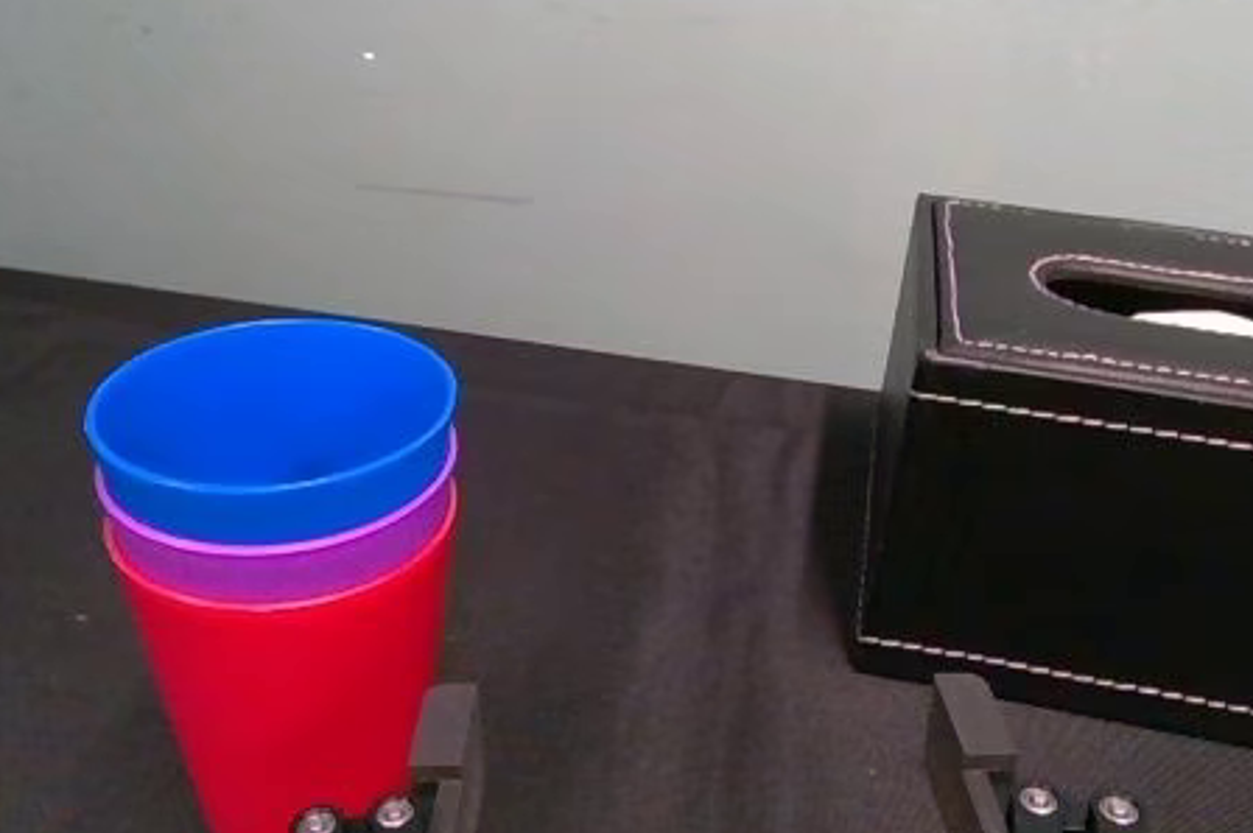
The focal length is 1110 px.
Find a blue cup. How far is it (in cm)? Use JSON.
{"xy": [267, 431], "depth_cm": 22.7}
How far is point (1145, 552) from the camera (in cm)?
25.9
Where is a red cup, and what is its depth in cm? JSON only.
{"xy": [292, 697], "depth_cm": 18.7}
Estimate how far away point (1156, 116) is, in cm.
65.1
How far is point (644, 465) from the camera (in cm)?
38.0
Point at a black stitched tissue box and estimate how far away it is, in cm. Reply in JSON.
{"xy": [1243, 535], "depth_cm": 25.2}
